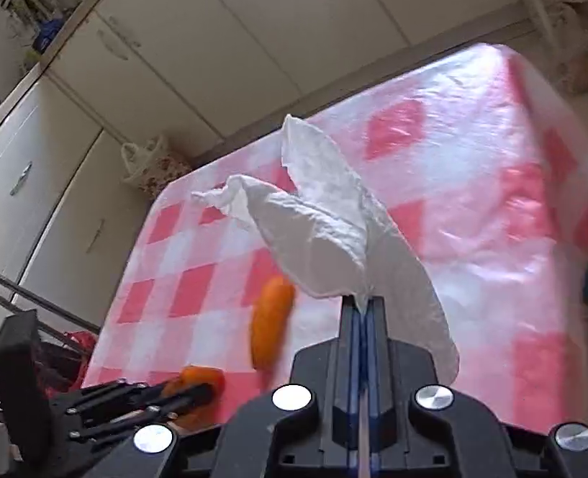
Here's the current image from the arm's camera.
(1) depth from camera for the crumpled white tissue at [328, 225]
Use cm. Round it. Tell me briefly.
Solution: The camera is 13 cm from the crumpled white tissue at [328, 225].
(2) depth of the spot at pixel [540, 11]
Use cm. Round it. Tell me briefly.
Solution: The depth is 70 cm.
(3) Which is at a greater distance from the camera, the spot at pixel [193, 240] or the spot at pixel [262, 18]? Tell me briefly.
Solution: The spot at pixel [262, 18] sits farther back.
(4) the spot at pixel [205, 353] or the spot at pixel [431, 8] nearer to camera
Tell me briefly.
Solution: It's the spot at pixel [205, 353].
(5) How far from the camera would you say the spot at pixel [146, 130] is? Use cm. Round it. Tell me briefly.
Solution: Roughly 156 cm.
